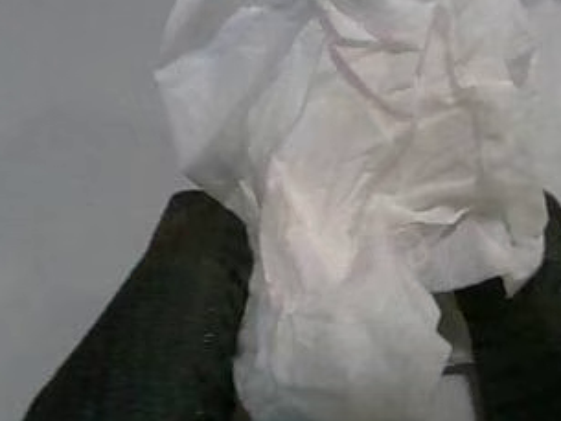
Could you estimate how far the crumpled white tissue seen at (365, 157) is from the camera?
7.9 centimetres
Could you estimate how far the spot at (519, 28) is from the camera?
8.5 centimetres
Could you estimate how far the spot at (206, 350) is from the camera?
6.5 centimetres
